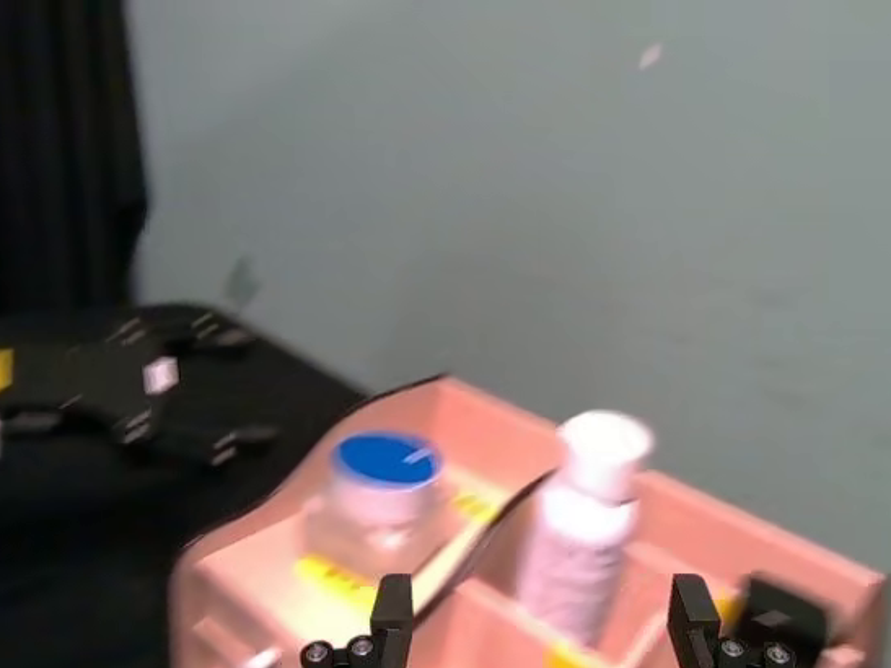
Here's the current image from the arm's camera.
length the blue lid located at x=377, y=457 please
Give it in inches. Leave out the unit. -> 2.0
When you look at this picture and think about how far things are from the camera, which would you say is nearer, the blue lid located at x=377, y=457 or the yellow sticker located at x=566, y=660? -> yellow sticker
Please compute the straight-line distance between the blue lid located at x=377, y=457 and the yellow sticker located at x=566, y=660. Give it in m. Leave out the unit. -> 0.129
